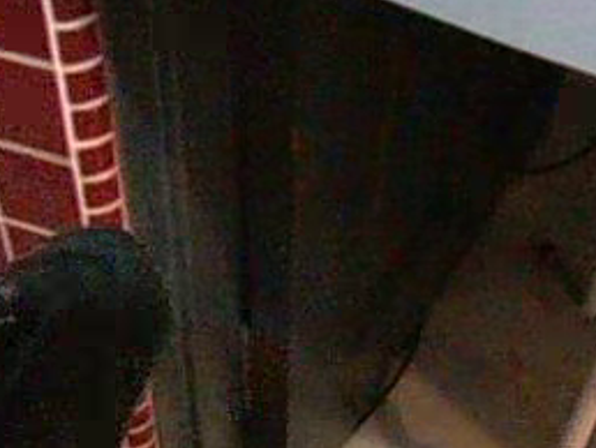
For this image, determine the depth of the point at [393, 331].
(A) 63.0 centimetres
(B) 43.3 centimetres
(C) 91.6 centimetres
(C) 91.6 centimetres
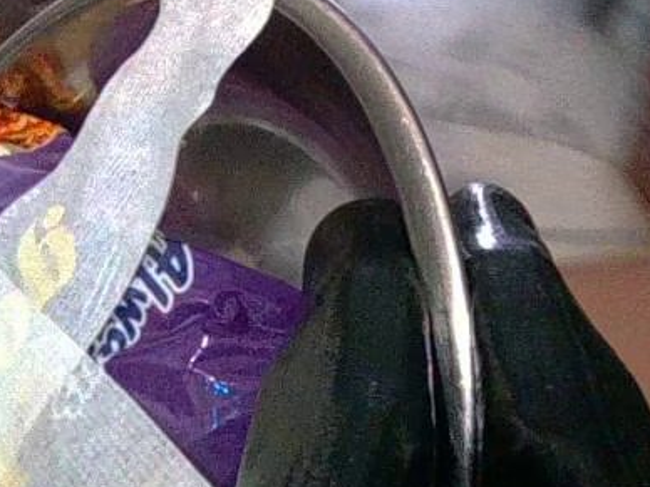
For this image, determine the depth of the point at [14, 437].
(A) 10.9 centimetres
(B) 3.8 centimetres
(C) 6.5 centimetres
(A) 10.9 centimetres
